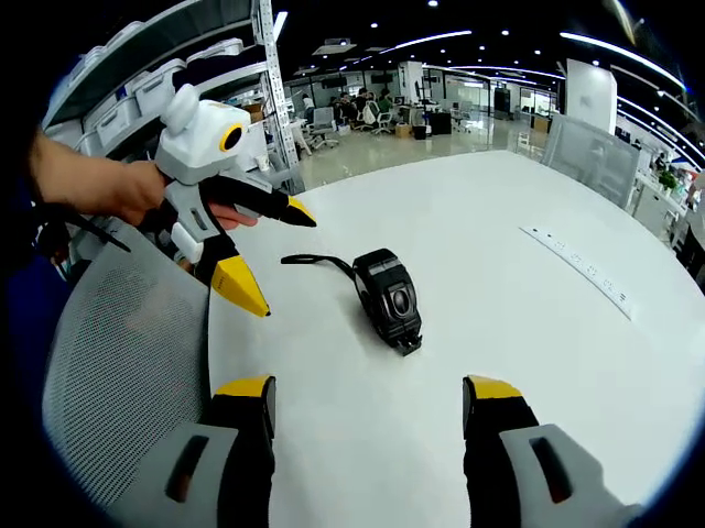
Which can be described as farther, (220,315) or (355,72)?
(355,72)

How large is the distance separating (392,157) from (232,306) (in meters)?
3.267

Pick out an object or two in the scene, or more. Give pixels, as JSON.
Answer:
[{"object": "grey mesh chair", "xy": [121, 363]}]

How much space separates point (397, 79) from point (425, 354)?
6.586 m

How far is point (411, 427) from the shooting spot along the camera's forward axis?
0.177m

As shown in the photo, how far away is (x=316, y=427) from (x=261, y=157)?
49.06 inches

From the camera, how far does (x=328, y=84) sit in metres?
4.517

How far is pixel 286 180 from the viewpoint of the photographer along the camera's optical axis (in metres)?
1.048

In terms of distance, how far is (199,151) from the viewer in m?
0.129

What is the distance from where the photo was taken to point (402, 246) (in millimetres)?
372

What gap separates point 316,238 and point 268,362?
248mm

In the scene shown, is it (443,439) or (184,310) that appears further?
(184,310)

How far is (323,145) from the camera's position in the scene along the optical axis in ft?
13.479

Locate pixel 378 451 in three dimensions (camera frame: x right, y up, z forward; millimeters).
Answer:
(16, -164, 164)

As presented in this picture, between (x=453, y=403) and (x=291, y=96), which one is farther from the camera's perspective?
(x=291, y=96)

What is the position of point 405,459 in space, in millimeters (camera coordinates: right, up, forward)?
(40, -169, 154)

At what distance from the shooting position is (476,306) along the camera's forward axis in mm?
267

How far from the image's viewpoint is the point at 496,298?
26.8cm
